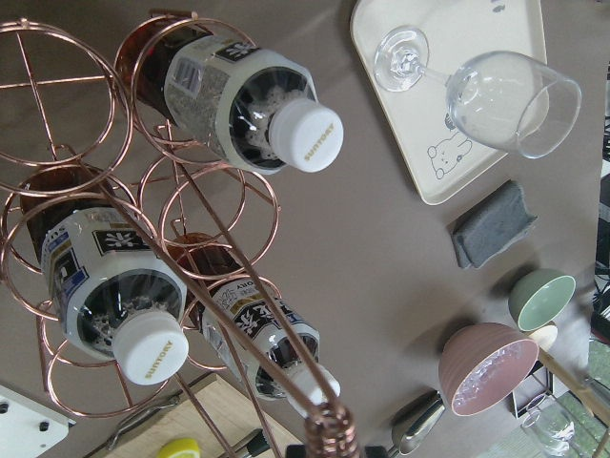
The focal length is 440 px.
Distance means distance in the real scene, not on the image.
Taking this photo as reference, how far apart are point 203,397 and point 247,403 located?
0.08m

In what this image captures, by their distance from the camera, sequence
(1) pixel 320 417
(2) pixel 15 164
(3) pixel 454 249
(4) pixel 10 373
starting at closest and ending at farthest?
(1) pixel 320 417
(2) pixel 15 164
(4) pixel 10 373
(3) pixel 454 249

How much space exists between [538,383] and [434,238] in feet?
2.37

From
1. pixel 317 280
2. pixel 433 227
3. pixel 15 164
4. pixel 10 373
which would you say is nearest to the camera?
pixel 15 164

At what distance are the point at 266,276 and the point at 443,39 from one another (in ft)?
1.13

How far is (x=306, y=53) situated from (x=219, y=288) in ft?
0.79

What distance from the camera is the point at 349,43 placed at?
1.462 feet

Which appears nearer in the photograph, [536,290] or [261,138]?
[261,138]

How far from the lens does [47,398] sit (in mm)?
525

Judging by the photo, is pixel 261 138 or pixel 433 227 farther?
pixel 433 227

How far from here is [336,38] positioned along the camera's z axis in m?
0.44

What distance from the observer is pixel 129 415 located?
0.60 metres

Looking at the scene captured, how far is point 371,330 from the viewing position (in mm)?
728

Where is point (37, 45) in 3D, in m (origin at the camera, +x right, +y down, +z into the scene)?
(-0.206, -0.143, 0.339)

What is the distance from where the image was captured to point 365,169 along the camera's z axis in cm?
54.1

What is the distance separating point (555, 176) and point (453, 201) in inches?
8.03

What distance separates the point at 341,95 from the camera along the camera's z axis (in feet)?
1.55

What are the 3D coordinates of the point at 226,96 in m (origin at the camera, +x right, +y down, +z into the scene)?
(-0.040, -0.068, 0.223)

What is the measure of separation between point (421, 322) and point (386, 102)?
427mm

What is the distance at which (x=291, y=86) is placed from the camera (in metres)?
0.22

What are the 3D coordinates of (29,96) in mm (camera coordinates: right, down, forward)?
(-222, -108, 355)

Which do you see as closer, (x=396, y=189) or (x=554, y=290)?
(x=396, y=189)

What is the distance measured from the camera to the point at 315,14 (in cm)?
41.6
